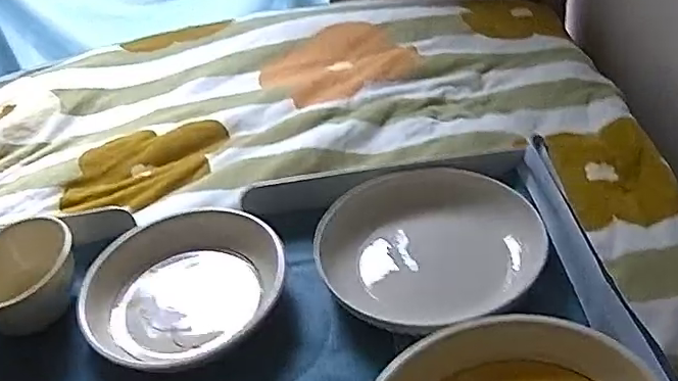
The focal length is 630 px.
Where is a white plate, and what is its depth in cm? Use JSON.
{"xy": [432, 247], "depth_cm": 51.0}
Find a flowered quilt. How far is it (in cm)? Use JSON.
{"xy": [192, 125], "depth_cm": 101.1}
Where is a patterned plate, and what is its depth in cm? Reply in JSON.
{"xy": [184, 290], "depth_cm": 49.2}
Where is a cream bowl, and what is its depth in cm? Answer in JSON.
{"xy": [18, 273], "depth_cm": 48.8}
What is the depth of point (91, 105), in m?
1.104
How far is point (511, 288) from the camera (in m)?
0.450
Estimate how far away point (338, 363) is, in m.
0.434
